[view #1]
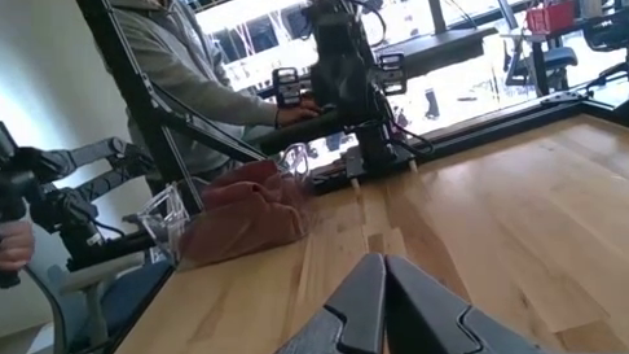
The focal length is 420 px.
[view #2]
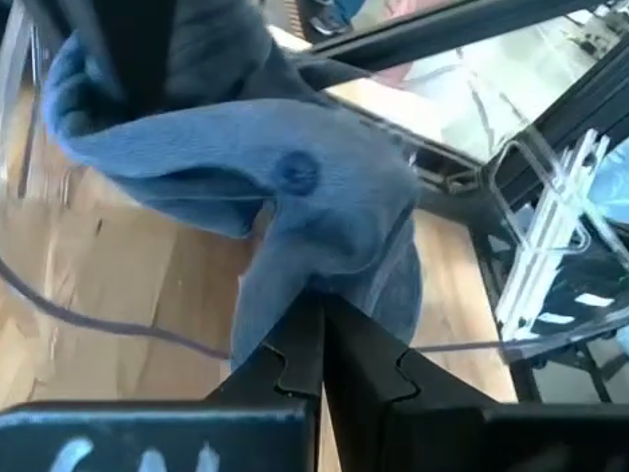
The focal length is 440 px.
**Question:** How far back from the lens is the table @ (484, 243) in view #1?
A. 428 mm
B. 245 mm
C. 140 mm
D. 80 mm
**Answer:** A. 428 mm

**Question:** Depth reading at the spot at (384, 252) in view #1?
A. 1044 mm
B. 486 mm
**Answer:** B. 486 mm

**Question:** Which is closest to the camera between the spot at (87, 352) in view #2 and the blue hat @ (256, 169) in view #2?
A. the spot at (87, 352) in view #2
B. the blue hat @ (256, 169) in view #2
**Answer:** B. the blue hat @ (256, 169) in view #2

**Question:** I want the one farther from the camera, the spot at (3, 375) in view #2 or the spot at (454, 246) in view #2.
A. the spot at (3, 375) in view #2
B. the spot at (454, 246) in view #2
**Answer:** B. the spot at (454, 246) in view #2

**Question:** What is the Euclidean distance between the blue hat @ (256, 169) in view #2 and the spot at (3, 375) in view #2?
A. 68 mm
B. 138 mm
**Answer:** B. 138 mm

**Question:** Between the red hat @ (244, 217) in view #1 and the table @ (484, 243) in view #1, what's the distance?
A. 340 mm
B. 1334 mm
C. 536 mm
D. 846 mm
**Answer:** A. 340 mm

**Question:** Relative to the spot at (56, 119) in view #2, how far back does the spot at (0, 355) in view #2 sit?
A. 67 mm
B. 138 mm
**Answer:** A. 67 mm

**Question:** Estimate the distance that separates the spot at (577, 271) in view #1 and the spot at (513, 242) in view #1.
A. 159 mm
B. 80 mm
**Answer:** B. 80 mm

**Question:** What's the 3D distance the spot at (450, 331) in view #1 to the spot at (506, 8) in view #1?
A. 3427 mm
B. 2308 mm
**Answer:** A. 3427 mm

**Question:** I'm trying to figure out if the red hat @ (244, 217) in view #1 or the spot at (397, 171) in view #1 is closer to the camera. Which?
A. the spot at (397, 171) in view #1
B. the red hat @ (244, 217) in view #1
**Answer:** B. the red hat @ (244, 217) in view #1

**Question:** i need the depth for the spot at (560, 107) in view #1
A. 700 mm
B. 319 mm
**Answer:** A. 700 mm

